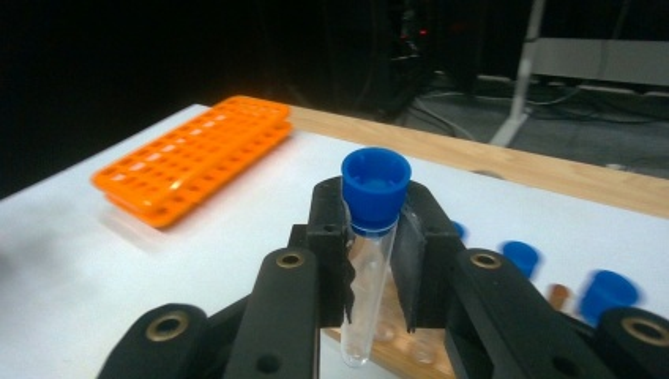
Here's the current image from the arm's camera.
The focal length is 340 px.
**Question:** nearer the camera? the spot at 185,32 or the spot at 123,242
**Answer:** the spot at 123,242

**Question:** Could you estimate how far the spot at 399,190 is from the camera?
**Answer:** 0.081 meters

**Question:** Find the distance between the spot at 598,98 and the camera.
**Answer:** 1.697 meters

